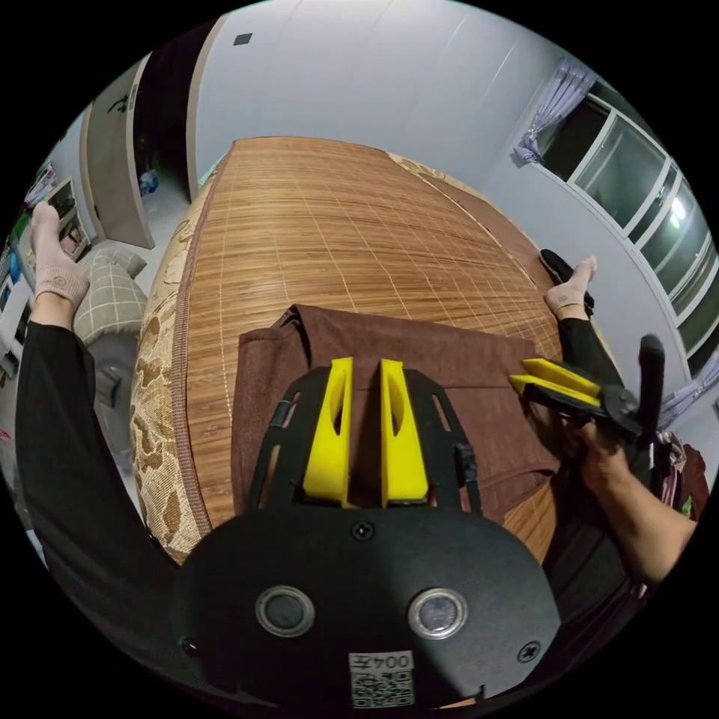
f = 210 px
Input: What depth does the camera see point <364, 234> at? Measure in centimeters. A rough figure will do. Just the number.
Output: 34
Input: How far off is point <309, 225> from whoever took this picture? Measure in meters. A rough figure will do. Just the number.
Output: 0.31
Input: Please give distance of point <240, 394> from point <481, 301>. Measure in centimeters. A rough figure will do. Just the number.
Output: 42
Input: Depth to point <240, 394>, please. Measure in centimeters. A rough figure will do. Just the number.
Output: 15
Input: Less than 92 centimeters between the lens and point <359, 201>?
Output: yes
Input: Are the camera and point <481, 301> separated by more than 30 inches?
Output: no
